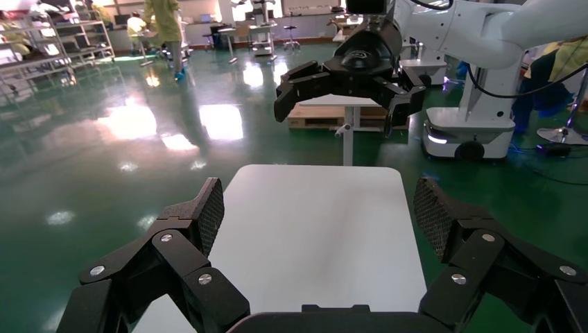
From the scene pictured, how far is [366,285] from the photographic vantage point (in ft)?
1.956

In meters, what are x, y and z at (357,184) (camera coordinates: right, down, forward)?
(0.180, 0.040, 0.870)

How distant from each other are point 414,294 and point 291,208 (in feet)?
1.138

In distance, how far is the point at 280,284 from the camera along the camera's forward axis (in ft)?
1.977

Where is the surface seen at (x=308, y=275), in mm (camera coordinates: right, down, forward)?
(27, 217, 618)

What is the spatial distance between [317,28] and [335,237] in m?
6.368

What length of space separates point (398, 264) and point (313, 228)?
20.6 centimetres

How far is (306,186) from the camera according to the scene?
34.14 inches

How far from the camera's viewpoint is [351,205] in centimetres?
79.7

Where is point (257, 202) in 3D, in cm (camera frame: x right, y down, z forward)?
(-10.0, 8.6, 81.5)

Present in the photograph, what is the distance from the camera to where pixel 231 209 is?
79.6 cm

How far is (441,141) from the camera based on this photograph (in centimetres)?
240.7

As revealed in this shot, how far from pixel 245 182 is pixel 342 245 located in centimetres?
36.1

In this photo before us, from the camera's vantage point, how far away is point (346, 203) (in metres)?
0.801

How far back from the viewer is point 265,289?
59.1 centimetres

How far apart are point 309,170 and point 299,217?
8.72 inches

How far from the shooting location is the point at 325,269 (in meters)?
0.630
